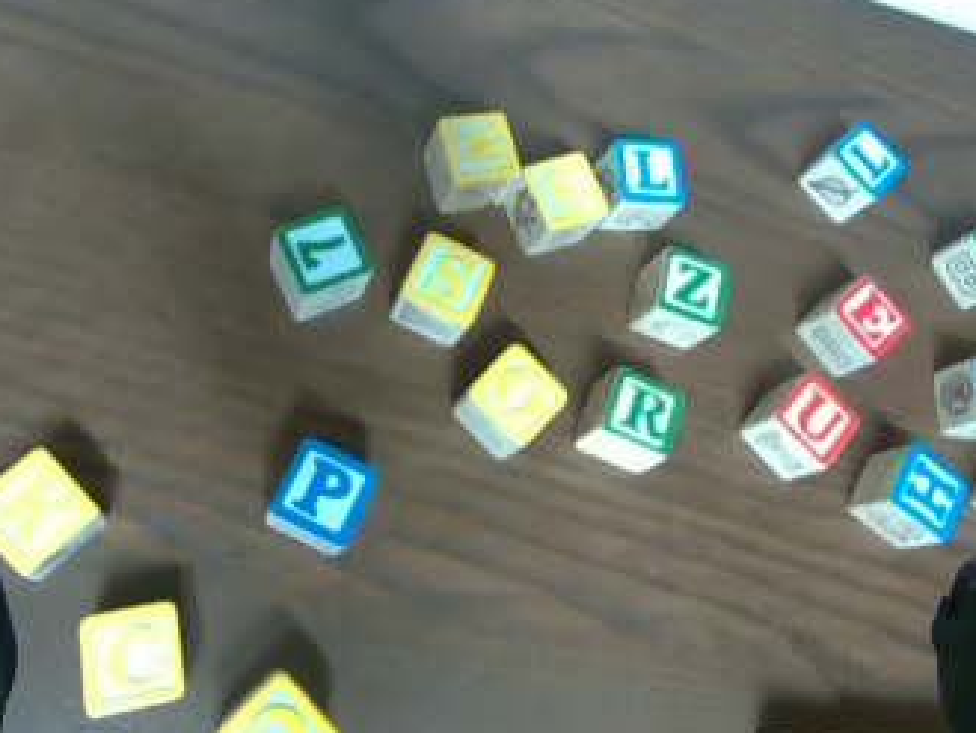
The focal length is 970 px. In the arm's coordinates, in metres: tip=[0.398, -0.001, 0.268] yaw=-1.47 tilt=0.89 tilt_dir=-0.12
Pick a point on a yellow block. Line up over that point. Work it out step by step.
Yellow block: pixel (126, 642)
Spot straight below the gripper: (253, 661)
Error right in the picture ≈ -0.043 m
Error up in the picture ≈ 0.004 m
Picture right, in the arm's axes = (cos(yaw), sin(yaw)) = (cos(-1.47), sin(-1.47)) = (0.101, -0.995)
Picture up, in the arm's axes = (-sin(yaw), cos(yaw)) = (0.995, 0.101)
Move = error right × picture right + error up × picture up = -0.043 × (0.101, -0.995) + 0.004 × (0.995, 0.101) = (0.000, 0.043) m
Target = tip + move = (0.398, -0.001) + (0.000, 0.043) = (0.398, 0.042) m
Distance to move = √(0.000² + 0.043²) = 0.043 m
Lined up before moving (within 0.02 m)? 0.043 ≥ 0.02, so no
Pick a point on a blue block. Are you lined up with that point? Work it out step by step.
Blue block: pixel (330, 482)
Spot straight below the gripper: (253, 661)
Error right in the picture ≈ 0.019 m
Error up in the picture ≈ 0.058 m
Picture right, in the arm's axes = (cos(yaw), sin(yaw)) = (cos(-1.47), sin(-1.47)) = (0.101, -0.995)
Picture up, in the arm's axes = (-sin(yaw), cos(yaw)) = (0.995, 0.101)
Move = error right × picture right + error up × picture up = 0.019 × (0.101, -0.995) + 0.058 × (0.995, 0.101) = (0.060, -0.013) m
Target = tip + move = (0.398, -0.001) + (0.060, -0.013) = (0.458, -0.014) m
Distance to move = √(0.060² + (-0.013)²) = 0.061 m
Lined up (within 0.02 m)? 0.061 ≥ 0.02, so no
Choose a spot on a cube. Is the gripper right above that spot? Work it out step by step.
Cube: pixel (34, 514)
Spot straight below the gripper: (253, 661)
Error right in the picture ≈ -0.077 m
Error up in the picture ≈ 0.042 m
Picture right, in the arm's axes = (cos(yaw), sin(yaw)) = (cos(-1.47), sin(-1.47)) = (0.101, -0.995)
Picture up, in the arm's axes = (-sin(yaw), cos(yaw)) = (0.995, 0.101)
Move = error right × picture right + error up × picture up = -0.077 × (0.101, -0.995) + 0.042 × (0.995, 0.101) = (0.034, 0.081) m
Target = tip + move = (0.398, -0.001) + (0.034, 0.081) = (0.432, 0.080) m
Distance to move = √(0.034² + 0.081²) = 0.088 m
Lined up (within 0.02 m)? 0.088 ≥ 0.02, so no
